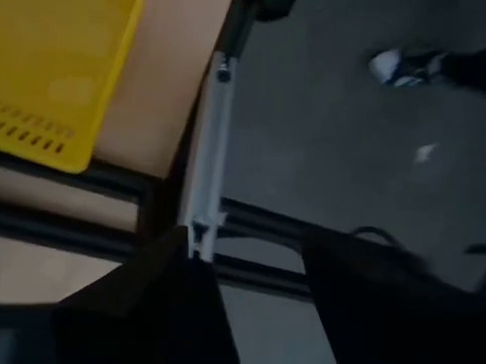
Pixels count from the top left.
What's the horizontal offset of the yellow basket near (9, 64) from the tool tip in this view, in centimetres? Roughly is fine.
15 cm left
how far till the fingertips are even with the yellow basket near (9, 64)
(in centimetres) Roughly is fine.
roughly 14 cm
